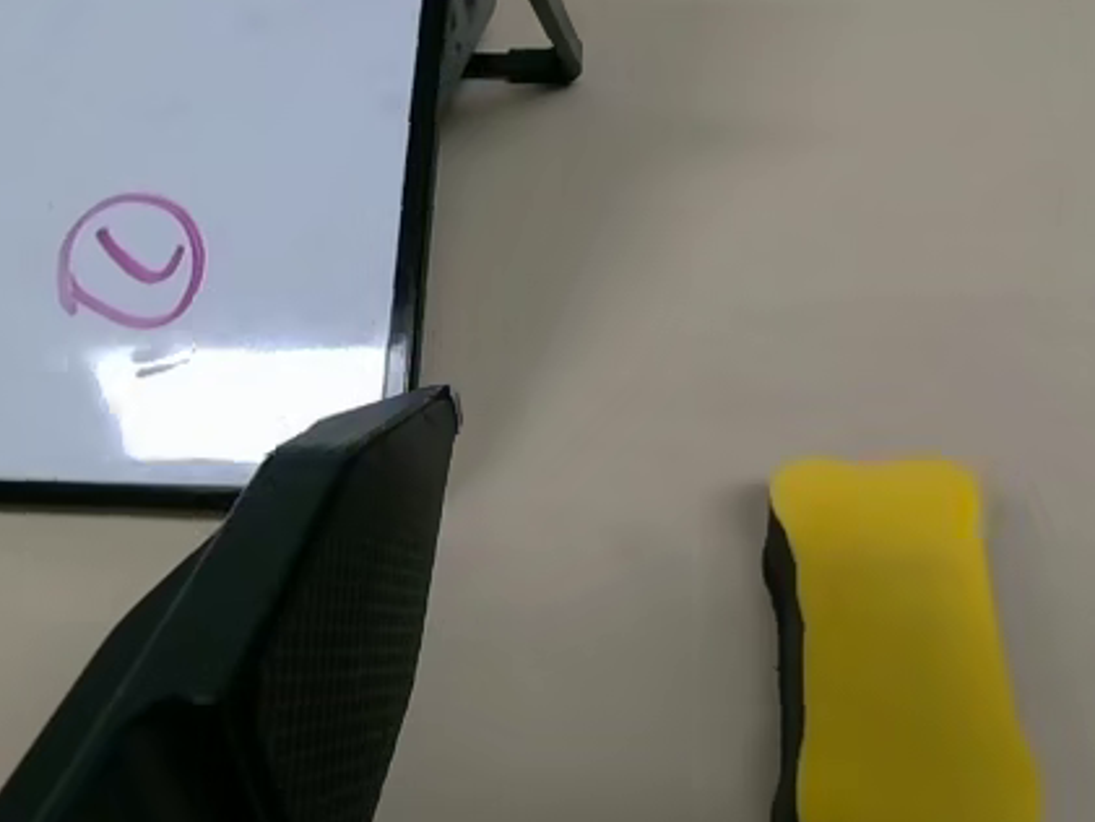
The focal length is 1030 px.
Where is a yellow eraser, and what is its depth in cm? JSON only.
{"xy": [898, 680], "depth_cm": 16.0}
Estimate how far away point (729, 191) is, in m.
0.267
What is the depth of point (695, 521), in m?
0.195
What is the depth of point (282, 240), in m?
0.198
